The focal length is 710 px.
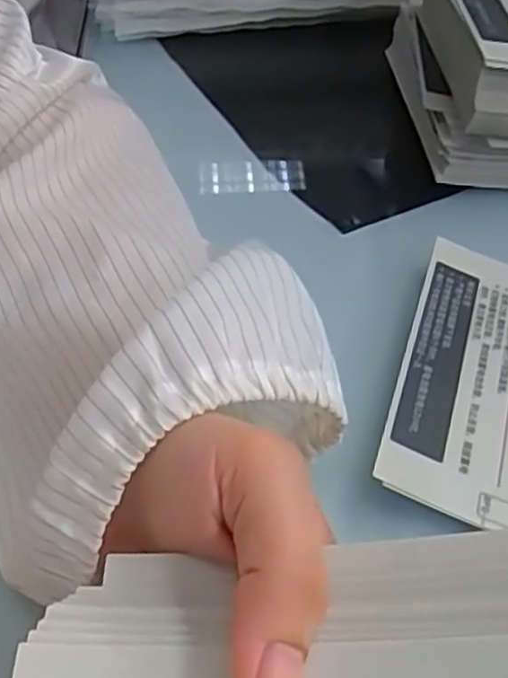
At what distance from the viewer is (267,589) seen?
162 millimetres

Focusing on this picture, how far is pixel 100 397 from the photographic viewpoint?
0.663 ft

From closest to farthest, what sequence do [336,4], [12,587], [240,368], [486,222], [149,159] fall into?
[240,368] < [12,587] < [149,159] < [486,222] < [336,4]

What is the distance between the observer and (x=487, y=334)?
12.12 inches

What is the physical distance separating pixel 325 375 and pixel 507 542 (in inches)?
3.08

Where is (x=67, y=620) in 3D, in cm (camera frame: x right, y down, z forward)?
(-4.7, 7.1, 18.1)

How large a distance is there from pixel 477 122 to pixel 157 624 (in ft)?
0.855

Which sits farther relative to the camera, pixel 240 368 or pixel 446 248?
pixel 446 248

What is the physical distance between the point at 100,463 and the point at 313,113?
381 mm

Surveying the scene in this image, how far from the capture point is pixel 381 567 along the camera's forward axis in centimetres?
17.8

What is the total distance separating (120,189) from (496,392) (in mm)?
169

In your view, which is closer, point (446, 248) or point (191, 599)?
point (191, 599)

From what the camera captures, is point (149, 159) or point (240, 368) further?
point (149, 159)

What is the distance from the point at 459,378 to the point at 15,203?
0.185 m

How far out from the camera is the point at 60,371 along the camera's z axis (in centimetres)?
24.0

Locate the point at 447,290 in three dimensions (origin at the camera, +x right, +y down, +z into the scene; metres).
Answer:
(0.082, -0.022, 0.317)

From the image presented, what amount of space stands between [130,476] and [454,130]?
9.92 inches

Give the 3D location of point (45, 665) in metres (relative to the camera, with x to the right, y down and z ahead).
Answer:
(-0.051, 0.079, 0.174)

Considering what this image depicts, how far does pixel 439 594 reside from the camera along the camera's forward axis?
16.9cm

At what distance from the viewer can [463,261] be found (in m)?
0.329

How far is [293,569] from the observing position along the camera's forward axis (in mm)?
164

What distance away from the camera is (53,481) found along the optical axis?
203 mm

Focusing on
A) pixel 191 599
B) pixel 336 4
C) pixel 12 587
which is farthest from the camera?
pixel 336 4
